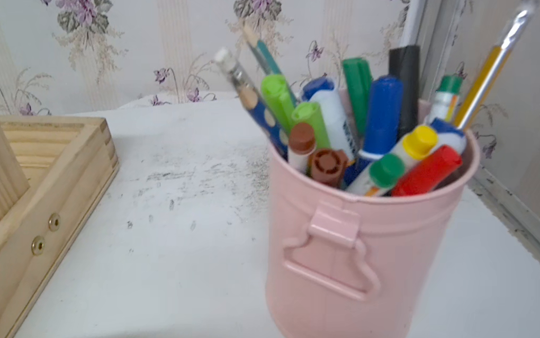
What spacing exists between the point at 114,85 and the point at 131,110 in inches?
2.60

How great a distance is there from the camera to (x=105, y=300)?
225mm

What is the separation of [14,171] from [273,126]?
0.183 meters

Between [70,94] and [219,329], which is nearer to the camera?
[219,329]

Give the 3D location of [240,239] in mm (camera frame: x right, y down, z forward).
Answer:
(-25, 51, 276)

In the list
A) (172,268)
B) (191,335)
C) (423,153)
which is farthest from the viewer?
(172,268)

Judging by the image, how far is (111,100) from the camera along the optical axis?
0.500 metres

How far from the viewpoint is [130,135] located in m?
0.399

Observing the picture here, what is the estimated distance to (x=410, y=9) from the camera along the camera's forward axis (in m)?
0.515

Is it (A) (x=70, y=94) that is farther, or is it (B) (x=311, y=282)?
(A) (x=70, y=94)

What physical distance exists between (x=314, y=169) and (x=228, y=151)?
0.787 feet

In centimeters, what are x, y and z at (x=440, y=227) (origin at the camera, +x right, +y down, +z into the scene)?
(7.2, 2.4, 16.1)

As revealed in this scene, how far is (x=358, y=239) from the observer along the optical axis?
5.79 inches

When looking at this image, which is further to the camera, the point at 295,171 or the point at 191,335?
the point at 191,335

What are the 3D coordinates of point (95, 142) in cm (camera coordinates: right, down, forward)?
(-15.4, -2.2, 29.7)

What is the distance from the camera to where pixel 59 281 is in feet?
0.767

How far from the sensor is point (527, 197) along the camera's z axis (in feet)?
1.275

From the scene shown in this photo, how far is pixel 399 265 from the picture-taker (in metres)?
0.162

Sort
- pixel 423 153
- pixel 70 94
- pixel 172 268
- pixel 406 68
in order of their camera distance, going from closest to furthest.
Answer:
pixel 423 153 → pixel 406 68 → pixel 172 268 → pixel 70 94

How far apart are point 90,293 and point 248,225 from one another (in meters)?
0.126

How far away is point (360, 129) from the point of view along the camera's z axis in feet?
0.653

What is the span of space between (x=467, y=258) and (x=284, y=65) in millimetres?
350

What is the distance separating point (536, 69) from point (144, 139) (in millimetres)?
399
